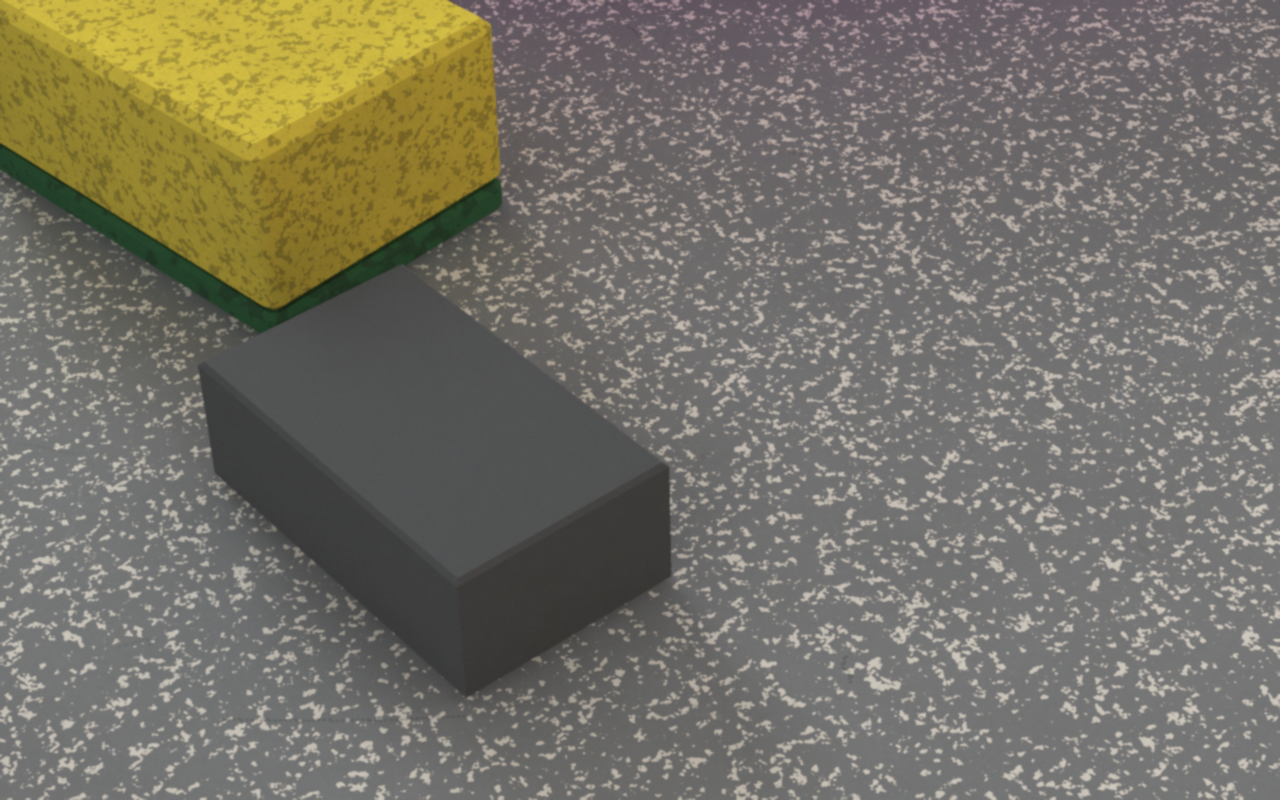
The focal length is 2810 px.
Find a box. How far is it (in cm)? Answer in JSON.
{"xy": [438, 476], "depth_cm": 41.8}
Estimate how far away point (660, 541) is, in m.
0.428
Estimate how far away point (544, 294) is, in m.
0.492
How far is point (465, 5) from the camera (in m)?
0.567
